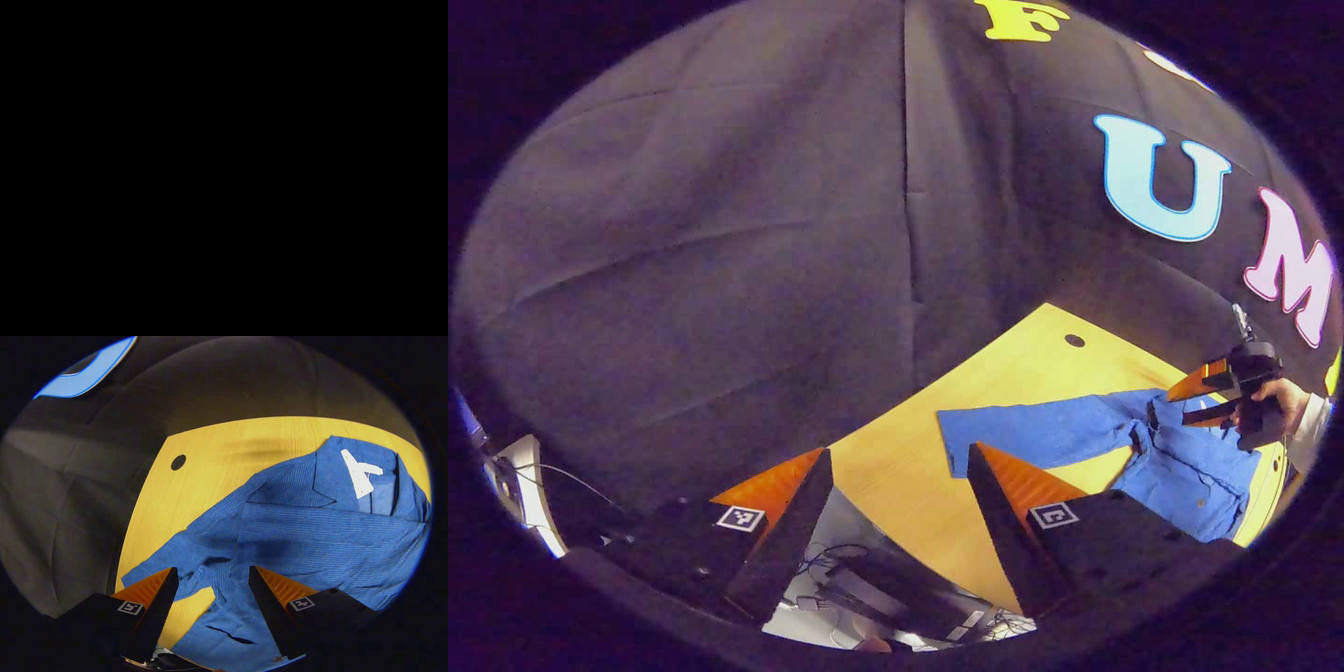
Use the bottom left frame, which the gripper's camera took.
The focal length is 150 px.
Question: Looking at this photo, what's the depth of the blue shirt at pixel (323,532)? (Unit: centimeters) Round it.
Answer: That's 16 cm.

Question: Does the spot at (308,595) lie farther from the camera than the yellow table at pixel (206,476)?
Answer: no

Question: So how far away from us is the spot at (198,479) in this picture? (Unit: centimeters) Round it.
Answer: 32 cm, roughly.

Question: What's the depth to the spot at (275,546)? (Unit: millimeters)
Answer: 187 mm.

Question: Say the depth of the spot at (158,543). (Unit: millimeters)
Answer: The spot at (158,543) sits about 320 mm away.

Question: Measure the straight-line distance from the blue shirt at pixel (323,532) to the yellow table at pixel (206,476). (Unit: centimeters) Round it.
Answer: approx 25 cm

